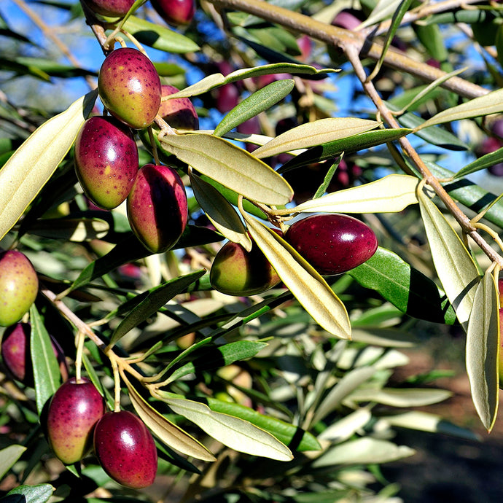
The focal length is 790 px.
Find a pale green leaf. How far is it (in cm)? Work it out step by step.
Location: (484, 349)
Endpoints: (484, 426), (490, 267)
Size in pixels = √((490 - 484)² + (426 - 267)²) = 159 px
Actual size ≈ 4.1 cm
Distance = focal length · actual size / size in pixels = 790 · 4.1 / 159 = 20.4 cm
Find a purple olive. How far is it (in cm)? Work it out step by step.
Location: (106, 160)
Endpoints: (102, 117), (109, 208)
Size in pixels = √((109 - 102)² + (208 - 117)²) = 91 px
Actual size ≈ 2.4 cm
Distance = focal length · actual size / size in pixels = 790 · 2.4 / 91 = 20.8 cm
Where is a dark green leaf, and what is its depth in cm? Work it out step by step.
Location: (404, 287)
Endpoints: (364, 262), (455, 318)
Size in pixels = √((455 - 364)² + (318 - 262)²) = 107 px
Actual size ≈ 3.2 cm
Distance = focal length · actual size / size in pixels = 790 · 3.2 / 107 = 23.6 cm
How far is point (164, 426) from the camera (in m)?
0.24
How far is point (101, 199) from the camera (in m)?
0.21
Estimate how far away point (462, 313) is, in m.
0.22
